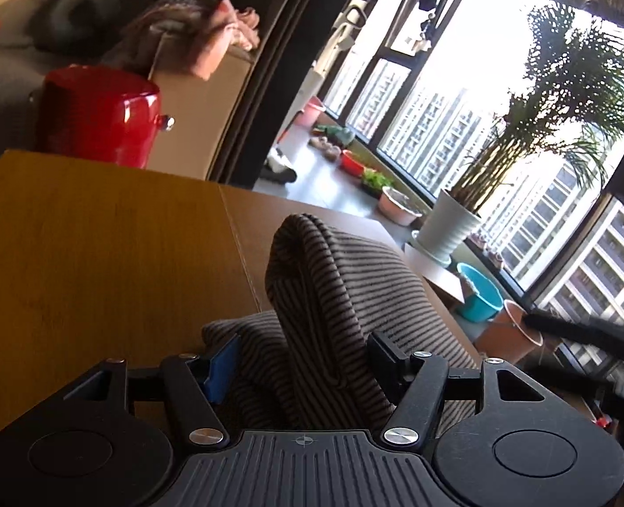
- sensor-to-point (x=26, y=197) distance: 0.202 metres.
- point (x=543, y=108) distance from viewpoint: 1.423 metres.
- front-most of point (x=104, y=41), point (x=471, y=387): Point (x=471, y=387).
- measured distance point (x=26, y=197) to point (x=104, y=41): 1.051 metres.
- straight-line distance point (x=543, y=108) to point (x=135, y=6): 2.081 metres.
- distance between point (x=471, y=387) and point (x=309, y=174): 2.215 metres.
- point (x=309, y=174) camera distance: 2.223 metres.
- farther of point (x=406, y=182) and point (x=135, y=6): Point (x=406, y=182).
